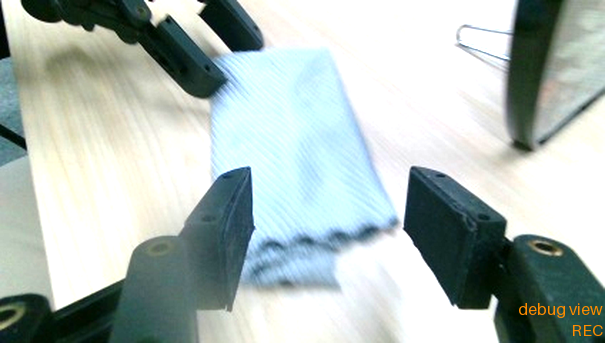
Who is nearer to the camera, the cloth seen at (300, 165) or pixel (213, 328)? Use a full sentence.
Of the cloth seen at (300, 165) and pixel (213, 328), the shallower in depth is pixel (213, 328).
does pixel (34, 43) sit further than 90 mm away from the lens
Yes.
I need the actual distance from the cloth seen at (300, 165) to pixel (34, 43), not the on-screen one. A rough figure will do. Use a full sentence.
Pixel (34, 43) lies at a distance from the cloth seen at (300, 165) of about 229 mm.
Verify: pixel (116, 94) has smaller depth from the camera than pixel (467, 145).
No.
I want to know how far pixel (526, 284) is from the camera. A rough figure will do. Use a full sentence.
The distance between the camera and pixel (526, 284) comes out to 57 mm.
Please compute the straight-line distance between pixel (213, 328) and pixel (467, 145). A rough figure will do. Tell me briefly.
The distance from pixel (213, 328) to pixel (467, 145) is 146 mm.
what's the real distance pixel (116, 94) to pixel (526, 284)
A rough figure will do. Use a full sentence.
The segment joining pixel (116, 94) and pixel (526, 284) has a length of 217 mm.
